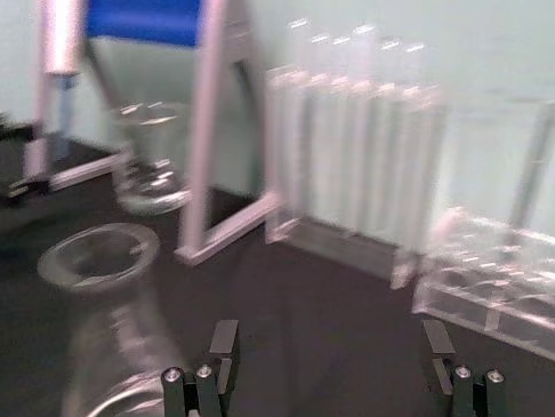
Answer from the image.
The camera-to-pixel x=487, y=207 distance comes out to 41.8 centimeters.
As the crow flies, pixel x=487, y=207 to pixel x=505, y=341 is 12.6 centimeters.
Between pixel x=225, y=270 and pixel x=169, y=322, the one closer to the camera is pixel x=169, y=322.
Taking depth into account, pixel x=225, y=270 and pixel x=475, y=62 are 30.3 centimeters apart.
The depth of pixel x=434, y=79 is 40.4 centimeters.
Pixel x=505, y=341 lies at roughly 35.7 centimeters from the camera.
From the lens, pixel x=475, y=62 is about 37.6 centimeters away.
